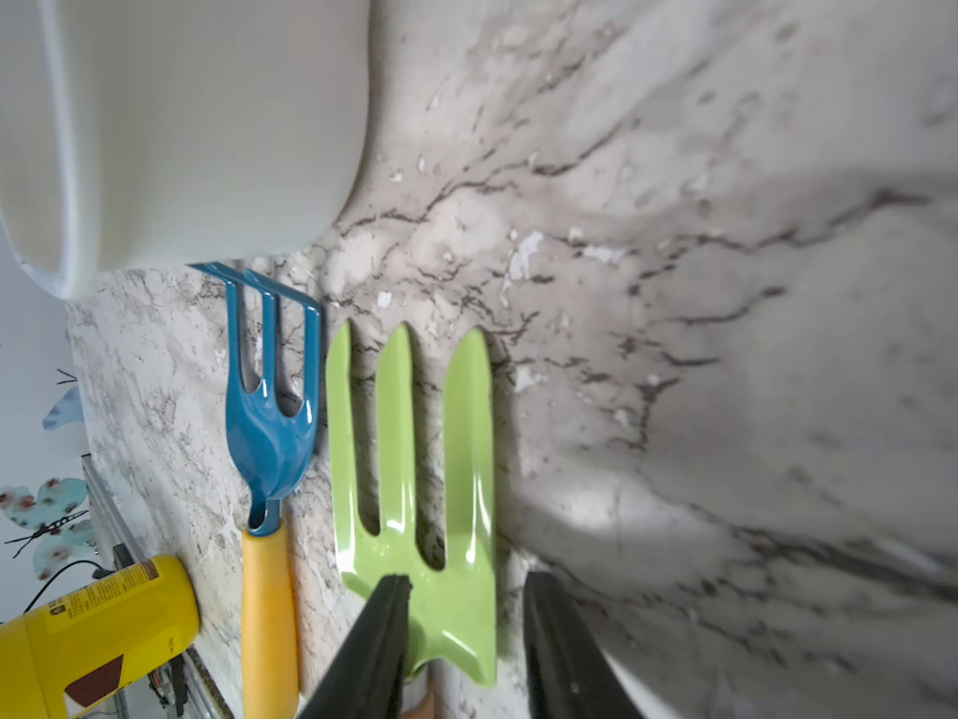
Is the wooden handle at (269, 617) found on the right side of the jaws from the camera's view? Nope
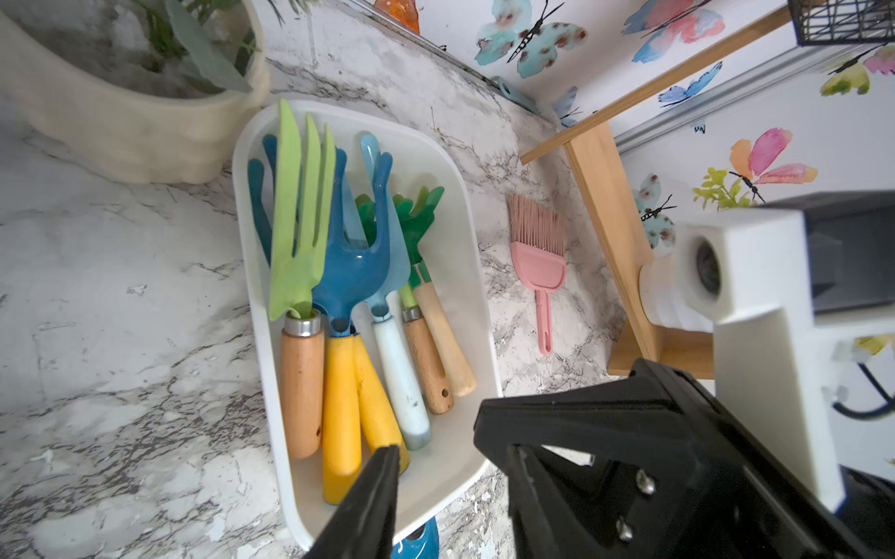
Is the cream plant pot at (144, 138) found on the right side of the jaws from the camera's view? Nope
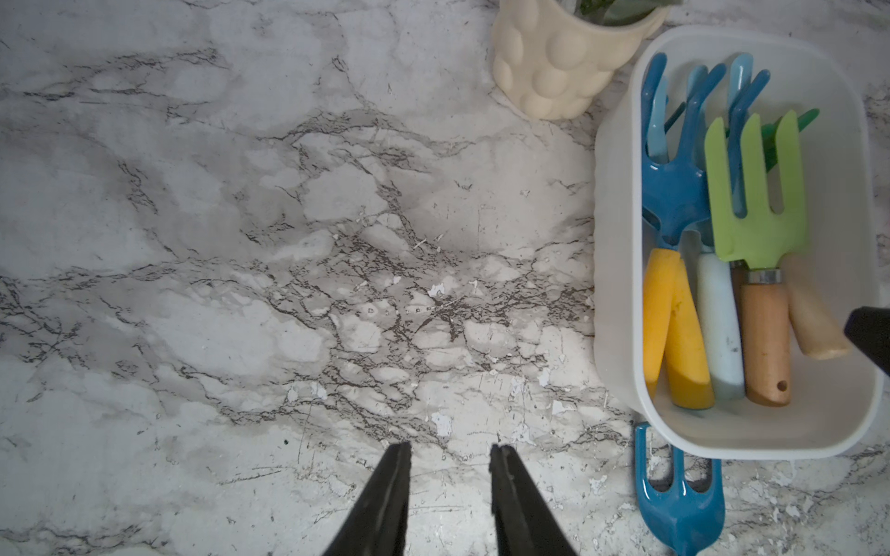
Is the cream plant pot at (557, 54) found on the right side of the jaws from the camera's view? Yep
